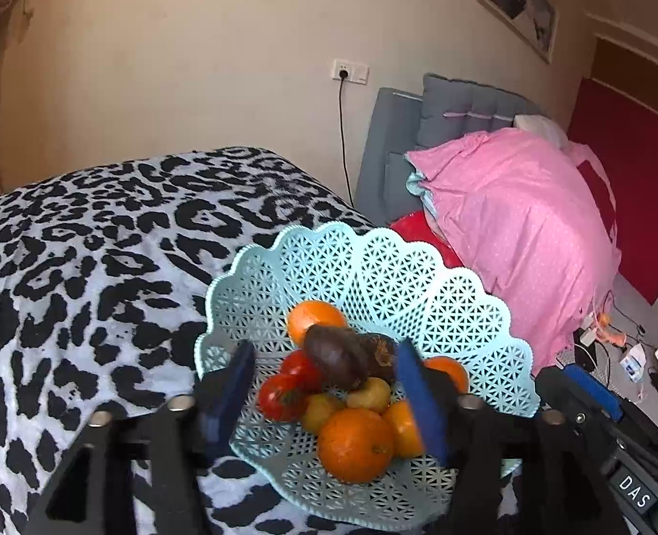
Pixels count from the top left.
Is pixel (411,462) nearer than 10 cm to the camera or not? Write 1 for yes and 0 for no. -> 0
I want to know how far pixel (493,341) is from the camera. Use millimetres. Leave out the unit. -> 200
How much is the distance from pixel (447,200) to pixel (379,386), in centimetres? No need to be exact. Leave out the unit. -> 107
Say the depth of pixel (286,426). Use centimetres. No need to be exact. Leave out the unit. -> 15
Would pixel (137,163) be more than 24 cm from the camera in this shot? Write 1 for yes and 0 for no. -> 1
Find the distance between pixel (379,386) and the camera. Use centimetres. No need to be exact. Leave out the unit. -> 16
